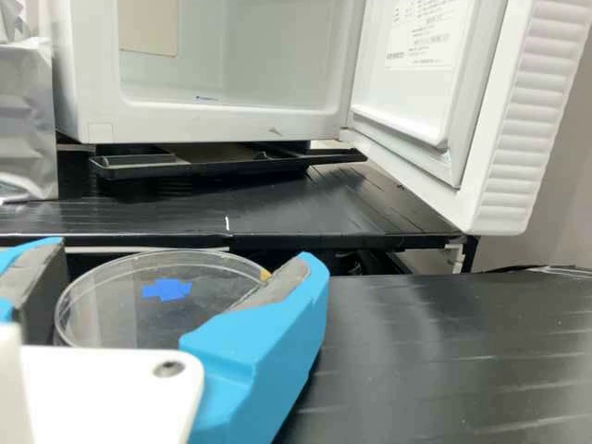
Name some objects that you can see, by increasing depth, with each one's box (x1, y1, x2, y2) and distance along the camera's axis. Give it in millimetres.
1. white microwave oven: [50, 0, 592, 235], 231 mm
2. black plastic tray: [89, 144, 367, 180], 412 mm

